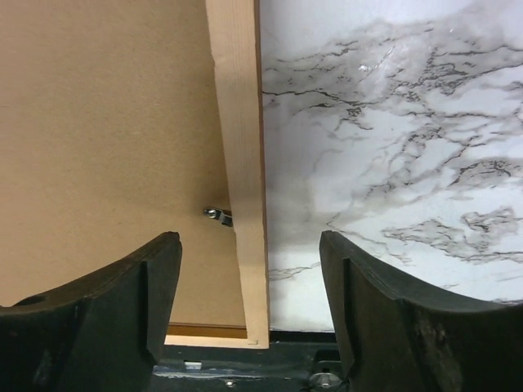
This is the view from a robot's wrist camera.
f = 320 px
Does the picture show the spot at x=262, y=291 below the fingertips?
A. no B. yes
B
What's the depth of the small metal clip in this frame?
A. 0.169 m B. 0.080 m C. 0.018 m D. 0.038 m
A
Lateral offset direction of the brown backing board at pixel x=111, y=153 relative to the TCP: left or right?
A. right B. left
B
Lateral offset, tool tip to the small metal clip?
Left: 0.020 m
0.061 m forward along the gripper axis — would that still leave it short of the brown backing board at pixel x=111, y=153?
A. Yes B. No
B
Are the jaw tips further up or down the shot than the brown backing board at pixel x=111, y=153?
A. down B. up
A
